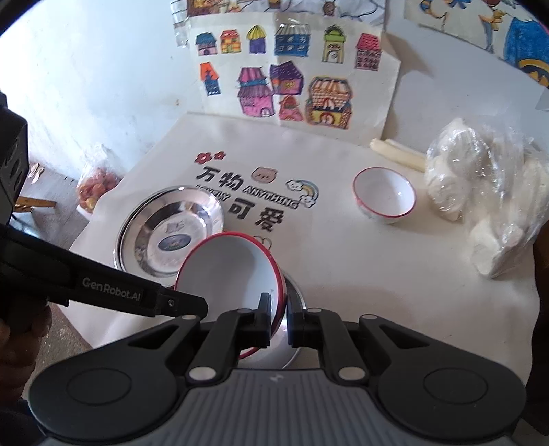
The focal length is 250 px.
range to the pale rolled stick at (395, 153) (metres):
0.376
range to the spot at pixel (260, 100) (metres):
0.435
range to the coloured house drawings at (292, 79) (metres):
0.372
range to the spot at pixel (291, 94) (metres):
0.399
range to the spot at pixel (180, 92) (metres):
0.484
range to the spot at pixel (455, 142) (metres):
0.245
